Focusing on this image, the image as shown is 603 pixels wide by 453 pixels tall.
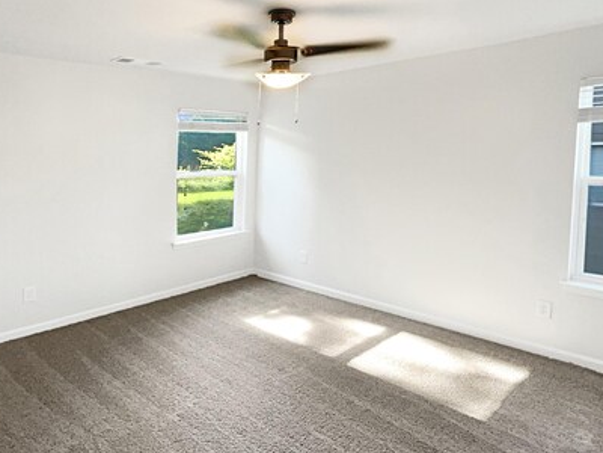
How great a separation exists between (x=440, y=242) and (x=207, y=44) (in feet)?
8.14

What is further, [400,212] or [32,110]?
[400,212]

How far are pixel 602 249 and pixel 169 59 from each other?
360 centimetres

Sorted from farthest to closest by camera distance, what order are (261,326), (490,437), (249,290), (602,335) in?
1. (249,290)
2. (261,326)
3. (602,335)
4. (490,437)

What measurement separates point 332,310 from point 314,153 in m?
1.62

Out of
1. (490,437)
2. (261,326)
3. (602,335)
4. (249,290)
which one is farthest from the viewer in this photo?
(249,290)

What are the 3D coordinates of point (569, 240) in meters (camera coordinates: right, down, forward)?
(1.89, 0.11, 3.98)

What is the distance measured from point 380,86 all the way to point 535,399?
2925mm

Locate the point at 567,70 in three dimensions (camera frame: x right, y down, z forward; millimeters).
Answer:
(1805, -1054, 3902)

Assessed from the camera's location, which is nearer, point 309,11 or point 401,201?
point 309,11

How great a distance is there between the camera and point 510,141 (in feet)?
13.9

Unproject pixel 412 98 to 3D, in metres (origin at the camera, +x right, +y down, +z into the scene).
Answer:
(0.94, -1.08, 4.80)

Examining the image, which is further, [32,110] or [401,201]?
[401,201]

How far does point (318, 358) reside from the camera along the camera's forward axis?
3.98 meters

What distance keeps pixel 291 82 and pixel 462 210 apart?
2150mm

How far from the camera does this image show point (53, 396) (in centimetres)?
317

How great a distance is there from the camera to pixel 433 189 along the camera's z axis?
474 centimetres

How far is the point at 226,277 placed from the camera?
605 cm

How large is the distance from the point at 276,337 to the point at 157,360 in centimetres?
102

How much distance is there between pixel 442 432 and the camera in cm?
295

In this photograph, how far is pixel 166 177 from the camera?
526 centimetres

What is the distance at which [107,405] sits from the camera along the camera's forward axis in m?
3.08

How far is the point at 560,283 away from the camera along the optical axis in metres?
4.03
